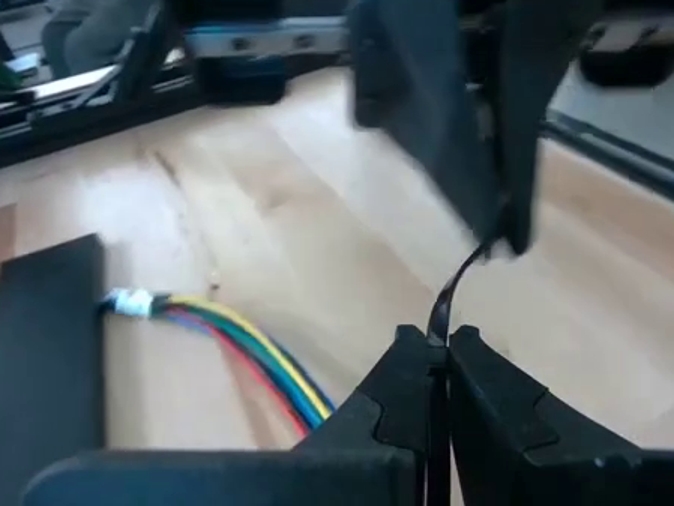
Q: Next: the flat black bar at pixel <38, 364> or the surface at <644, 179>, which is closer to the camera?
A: It's the flat black bar at pixel <38, 364>.
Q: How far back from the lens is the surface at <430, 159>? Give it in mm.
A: Somewhere near 142 mm.
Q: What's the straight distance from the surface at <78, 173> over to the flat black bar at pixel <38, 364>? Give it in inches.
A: Around 7.5 in.
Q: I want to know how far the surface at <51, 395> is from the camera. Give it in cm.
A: It's 20.5 cm away.
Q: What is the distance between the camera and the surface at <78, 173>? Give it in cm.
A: Its depth is about 36.9 cm.
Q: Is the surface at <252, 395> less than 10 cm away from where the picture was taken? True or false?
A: False.
